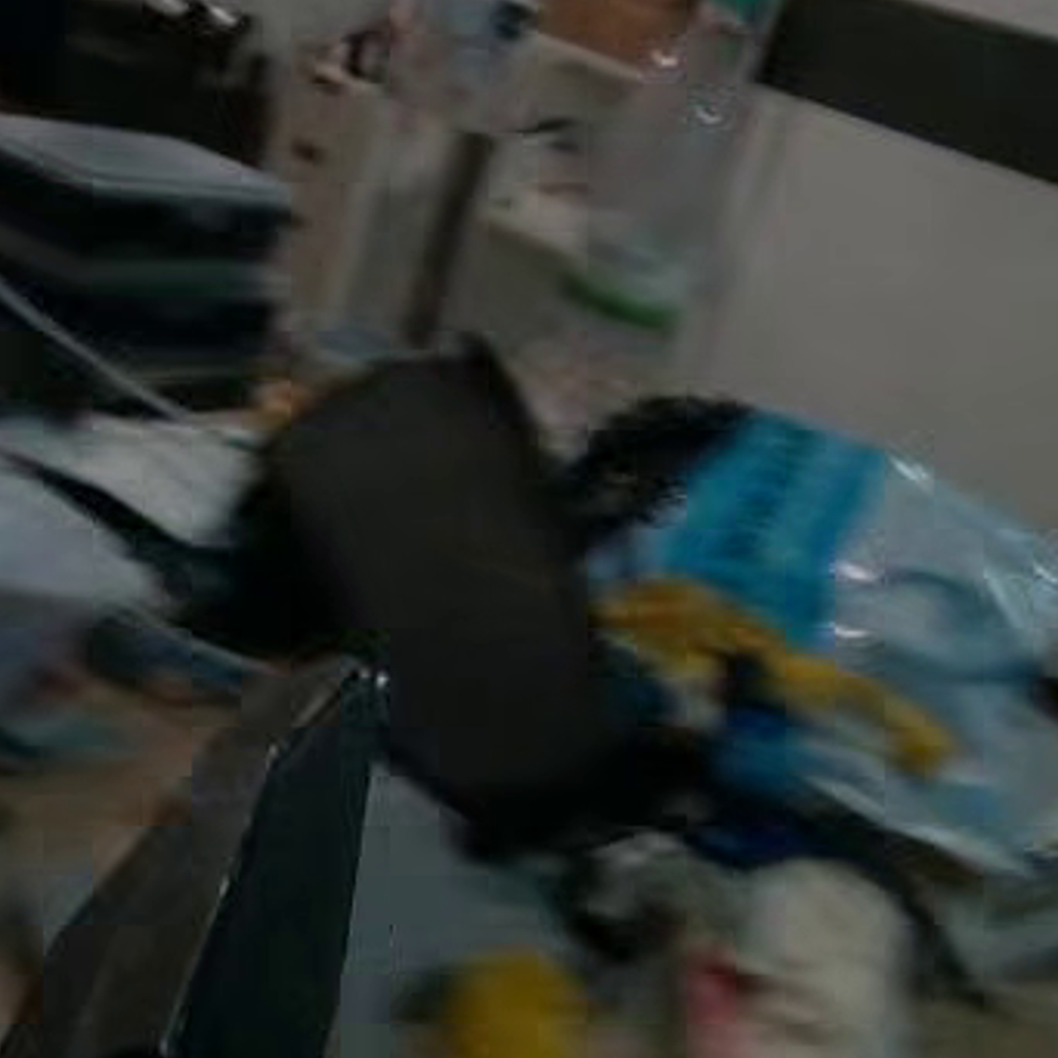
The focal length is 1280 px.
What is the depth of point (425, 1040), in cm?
28.8
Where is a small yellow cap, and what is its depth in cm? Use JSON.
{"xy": [450, 1022], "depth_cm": 29.3}
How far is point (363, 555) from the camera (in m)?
0.390
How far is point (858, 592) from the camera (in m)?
0.411
